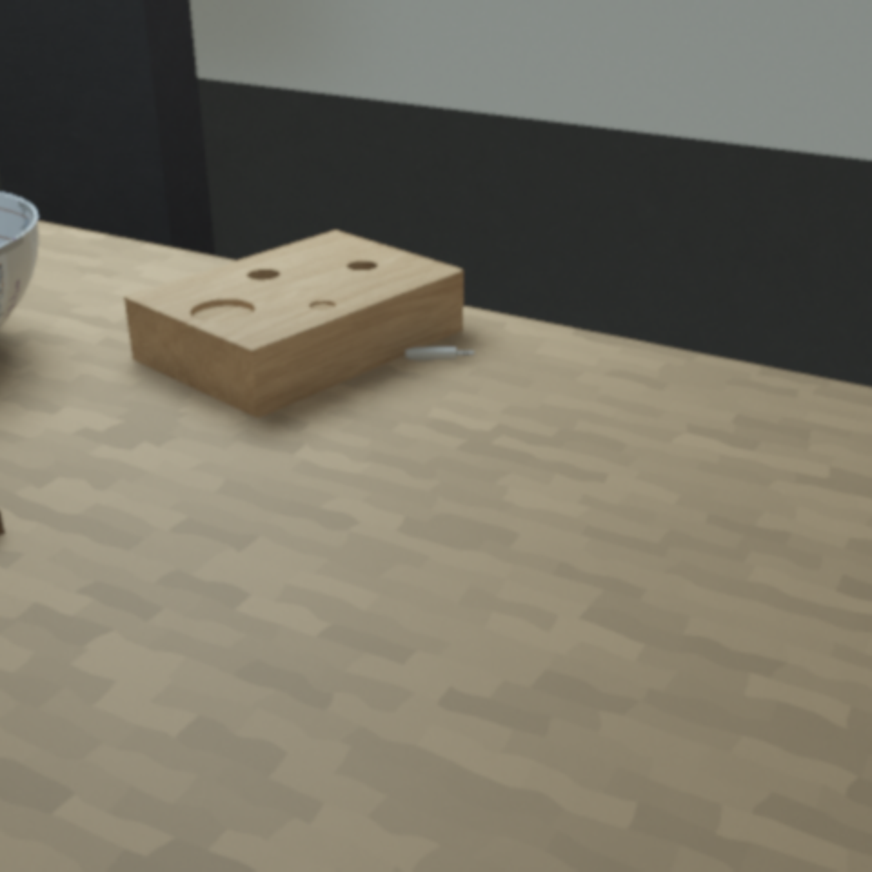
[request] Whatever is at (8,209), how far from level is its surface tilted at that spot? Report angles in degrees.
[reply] 85 deg
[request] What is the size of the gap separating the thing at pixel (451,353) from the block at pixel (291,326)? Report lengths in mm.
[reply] 5 millimetres
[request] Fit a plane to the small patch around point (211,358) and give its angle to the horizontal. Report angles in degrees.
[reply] 90 deg
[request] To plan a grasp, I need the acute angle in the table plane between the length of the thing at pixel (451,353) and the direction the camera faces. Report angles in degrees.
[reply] 89 deg
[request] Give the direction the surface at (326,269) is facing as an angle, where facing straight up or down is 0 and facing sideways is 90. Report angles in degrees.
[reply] 0 deg
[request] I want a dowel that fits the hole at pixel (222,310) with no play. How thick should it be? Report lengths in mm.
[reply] 47 millimetres
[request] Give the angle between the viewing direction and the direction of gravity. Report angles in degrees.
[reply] 62 deg
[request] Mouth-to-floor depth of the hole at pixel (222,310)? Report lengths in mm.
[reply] 6 millimetres
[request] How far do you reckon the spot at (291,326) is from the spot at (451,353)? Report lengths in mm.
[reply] 132 millimetres
